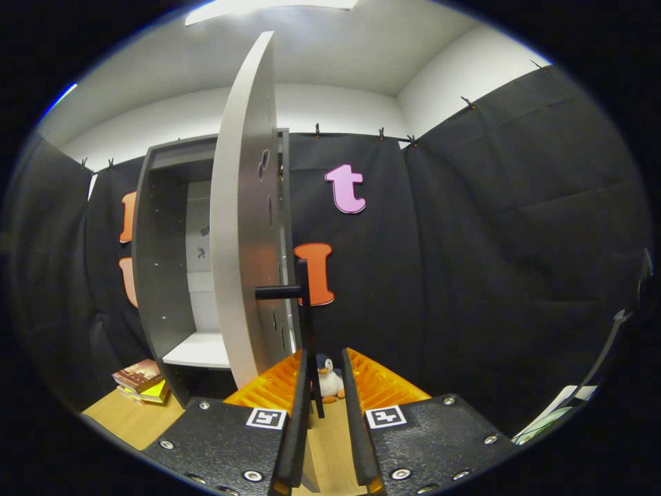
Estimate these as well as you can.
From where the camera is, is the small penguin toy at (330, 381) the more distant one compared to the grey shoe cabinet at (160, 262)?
Yes
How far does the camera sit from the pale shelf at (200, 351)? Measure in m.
0.472 m
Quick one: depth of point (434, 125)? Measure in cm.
135.7 cm
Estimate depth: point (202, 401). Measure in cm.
5.8 cm
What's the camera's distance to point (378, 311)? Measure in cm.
100.6 cm
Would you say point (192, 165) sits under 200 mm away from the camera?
No
